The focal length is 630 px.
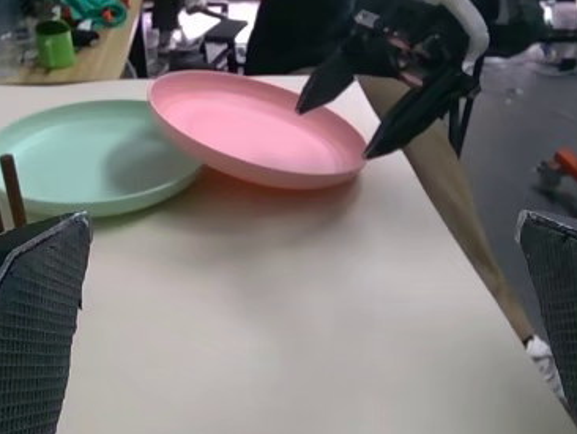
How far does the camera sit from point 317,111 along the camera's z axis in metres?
0.58

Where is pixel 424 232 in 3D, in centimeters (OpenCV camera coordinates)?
(9.5, 1.1, 44.6)

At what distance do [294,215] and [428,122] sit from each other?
4.63 inches

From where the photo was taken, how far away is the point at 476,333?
360mm

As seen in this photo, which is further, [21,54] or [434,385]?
[21,54]

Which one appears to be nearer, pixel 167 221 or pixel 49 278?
pixel 49 278

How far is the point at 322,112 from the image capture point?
1.912 ft

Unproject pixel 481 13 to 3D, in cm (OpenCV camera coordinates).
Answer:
(13.1, -13.9, 42.4)

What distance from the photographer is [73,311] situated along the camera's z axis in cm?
9.4

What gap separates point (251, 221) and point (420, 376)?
17.2 cm

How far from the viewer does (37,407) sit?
0.256 feet

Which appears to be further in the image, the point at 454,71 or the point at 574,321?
the point at 454,71

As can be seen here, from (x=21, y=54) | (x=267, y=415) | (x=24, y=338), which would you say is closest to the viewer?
(x=24, y=338)

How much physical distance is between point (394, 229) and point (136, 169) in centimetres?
21.3

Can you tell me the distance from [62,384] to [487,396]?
0.27 meters

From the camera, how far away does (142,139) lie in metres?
0.56

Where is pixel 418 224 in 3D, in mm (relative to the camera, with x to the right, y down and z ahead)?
(93, 5, 453)

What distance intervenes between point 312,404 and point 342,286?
9.7 centimetres

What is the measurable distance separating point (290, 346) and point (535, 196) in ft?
4.65

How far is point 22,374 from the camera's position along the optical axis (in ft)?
0.24

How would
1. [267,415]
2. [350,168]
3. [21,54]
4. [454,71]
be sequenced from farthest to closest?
[21,54], [350,168], [454,71], [267,415]

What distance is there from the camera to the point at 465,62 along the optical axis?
1.293ft

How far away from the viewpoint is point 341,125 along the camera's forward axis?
1.851 ft
